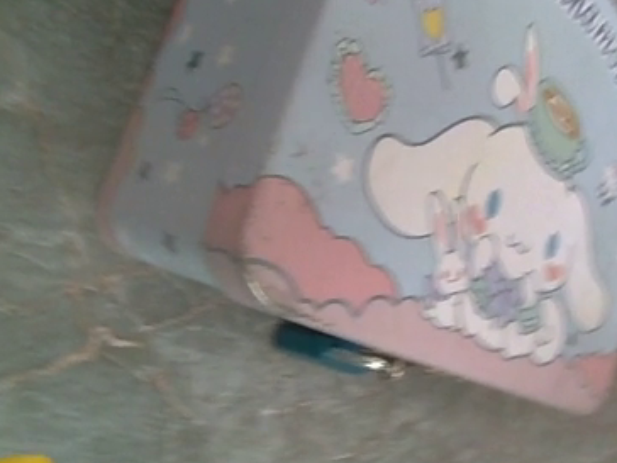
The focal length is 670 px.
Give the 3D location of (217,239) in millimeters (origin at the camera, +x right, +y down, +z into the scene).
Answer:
(-17, 2, 133)

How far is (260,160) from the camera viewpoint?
130mm

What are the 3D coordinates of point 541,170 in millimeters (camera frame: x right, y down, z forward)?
(68, -18, 189)

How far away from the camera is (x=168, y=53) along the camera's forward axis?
0.611 ft

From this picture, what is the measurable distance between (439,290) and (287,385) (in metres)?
0.089

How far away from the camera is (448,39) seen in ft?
0.516

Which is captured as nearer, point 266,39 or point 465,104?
point 266,39

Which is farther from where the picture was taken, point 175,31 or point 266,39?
point 175,31

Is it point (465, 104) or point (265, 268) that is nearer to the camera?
point (265, 268)

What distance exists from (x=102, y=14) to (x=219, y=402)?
120mm

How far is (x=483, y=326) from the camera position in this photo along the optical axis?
0.179 metres

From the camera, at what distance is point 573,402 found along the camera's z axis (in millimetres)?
218

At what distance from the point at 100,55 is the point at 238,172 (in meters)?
0.073

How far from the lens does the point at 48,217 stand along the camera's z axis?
17.9cm

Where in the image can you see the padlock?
(331, 348)

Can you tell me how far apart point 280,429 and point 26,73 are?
0.452ft

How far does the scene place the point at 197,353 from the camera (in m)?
0.211

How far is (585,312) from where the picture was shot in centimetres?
21.6
